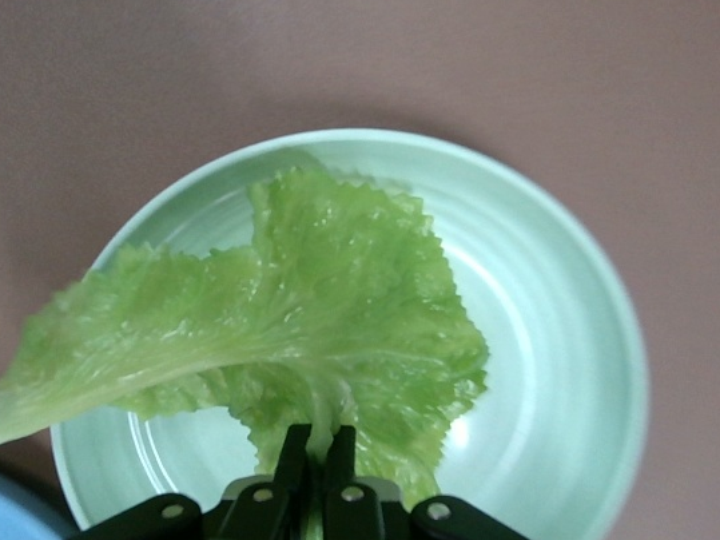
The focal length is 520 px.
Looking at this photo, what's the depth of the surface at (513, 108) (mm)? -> 181
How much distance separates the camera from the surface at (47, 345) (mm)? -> 146
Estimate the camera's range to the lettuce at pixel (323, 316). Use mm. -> 153
